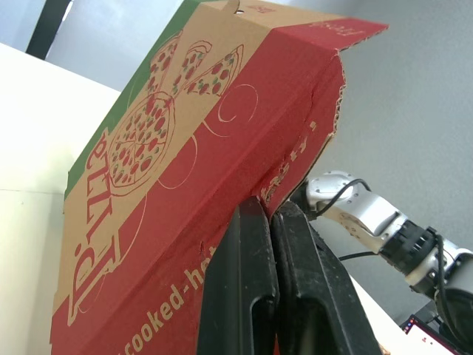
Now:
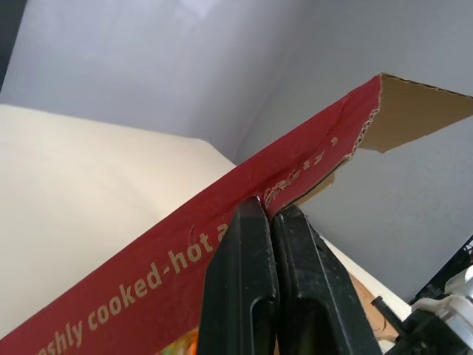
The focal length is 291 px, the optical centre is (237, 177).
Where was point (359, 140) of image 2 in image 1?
on the gripper
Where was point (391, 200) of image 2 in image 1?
hidden
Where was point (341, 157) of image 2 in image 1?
on the gripper
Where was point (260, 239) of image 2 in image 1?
on the gripper
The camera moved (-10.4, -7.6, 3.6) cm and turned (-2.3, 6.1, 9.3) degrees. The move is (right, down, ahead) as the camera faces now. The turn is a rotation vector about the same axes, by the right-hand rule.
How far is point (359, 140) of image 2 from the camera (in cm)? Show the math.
Match in image 1: it moves with the camera, so can't triangulate
Depth ≈ 8.1 cm
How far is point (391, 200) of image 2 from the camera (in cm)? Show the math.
Match in image 1: hidden, so can't triangulate
Depth ≈ 83.1 cm
